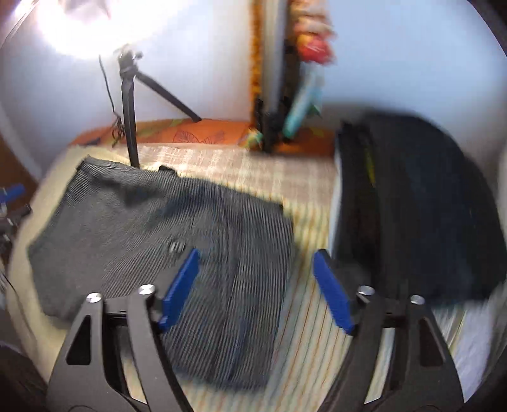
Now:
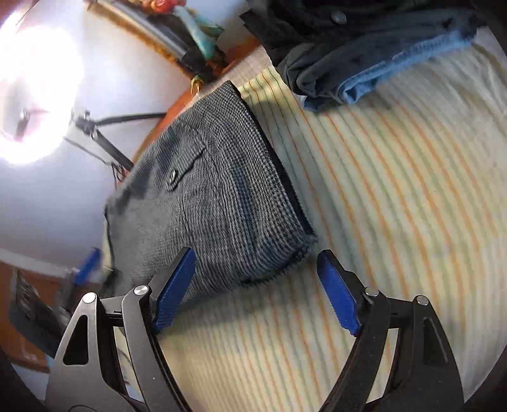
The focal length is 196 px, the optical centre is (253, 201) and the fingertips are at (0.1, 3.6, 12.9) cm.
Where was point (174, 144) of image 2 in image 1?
[194, 203]
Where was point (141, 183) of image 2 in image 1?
[135, 195]
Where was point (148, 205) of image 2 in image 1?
[128, 223]
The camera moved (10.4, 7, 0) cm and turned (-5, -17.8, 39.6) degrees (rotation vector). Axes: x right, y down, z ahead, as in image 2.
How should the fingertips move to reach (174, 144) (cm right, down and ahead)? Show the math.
Match in image 1: (194, 203)
Lens distortion: too large to triangulate
Estimated depth ≈ 20.9 cm
Right of the camera ≈ -9.3 cm
Down from the camera ≈ -6.6 cm
Offset = (right, down, depth) - fingertips = (-9.3, -6.6, 20.9) - (0.1, 3.6, 12.9) = (-9.4, -10.2, 8.0) cm
Between the fingers? no
